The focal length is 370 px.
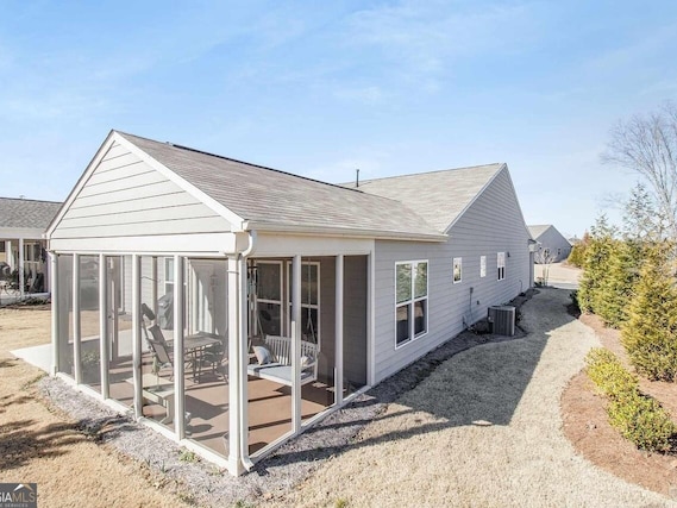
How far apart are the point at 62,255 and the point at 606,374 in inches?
399

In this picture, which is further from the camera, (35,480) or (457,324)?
(457,324)

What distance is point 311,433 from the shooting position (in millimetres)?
5114

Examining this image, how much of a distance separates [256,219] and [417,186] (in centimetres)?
1111

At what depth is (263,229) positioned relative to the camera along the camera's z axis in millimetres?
4139

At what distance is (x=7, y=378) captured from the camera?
718 centimetres

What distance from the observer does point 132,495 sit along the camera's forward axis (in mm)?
3849

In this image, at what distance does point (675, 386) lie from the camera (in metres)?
7.11

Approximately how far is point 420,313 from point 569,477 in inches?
187

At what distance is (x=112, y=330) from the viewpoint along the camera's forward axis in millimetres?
6020

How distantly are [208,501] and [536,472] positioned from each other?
370 cm

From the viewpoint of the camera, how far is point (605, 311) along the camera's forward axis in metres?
12.5

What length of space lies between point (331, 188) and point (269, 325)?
354 cm

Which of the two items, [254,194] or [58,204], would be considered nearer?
[254,194]

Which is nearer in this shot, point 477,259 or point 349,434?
point 349,434

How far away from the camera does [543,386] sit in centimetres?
706

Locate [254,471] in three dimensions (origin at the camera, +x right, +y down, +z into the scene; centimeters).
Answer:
(-97, 249, 421)

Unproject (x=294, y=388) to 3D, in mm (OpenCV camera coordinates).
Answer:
(-601, 1840, 5027)

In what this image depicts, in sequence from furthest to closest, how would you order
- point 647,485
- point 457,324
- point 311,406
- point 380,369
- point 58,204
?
1. point 58,204
2. point 457,324
3. point 380,369
4. point 311,406
5. point 647,485

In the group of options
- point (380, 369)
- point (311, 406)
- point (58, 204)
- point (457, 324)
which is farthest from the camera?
point (58, 204)

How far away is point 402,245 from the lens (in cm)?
783

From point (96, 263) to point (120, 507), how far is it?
13.2ft

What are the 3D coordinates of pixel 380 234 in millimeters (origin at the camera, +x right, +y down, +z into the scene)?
(750, -342, 6589)
